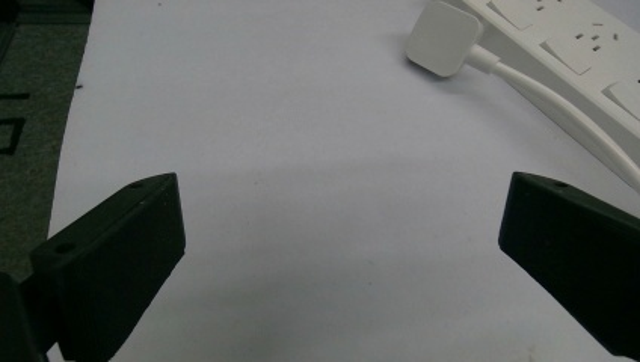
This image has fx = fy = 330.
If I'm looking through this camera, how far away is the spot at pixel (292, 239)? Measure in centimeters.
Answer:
15.3 cm.
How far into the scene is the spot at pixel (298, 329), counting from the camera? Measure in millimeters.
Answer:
135 mm.
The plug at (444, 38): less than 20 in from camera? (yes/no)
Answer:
Yes.
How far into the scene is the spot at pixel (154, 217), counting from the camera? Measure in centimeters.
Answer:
7.5 cm.
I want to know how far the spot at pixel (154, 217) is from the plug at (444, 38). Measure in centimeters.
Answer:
19.0 cm.
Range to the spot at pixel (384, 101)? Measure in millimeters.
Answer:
200 mm.
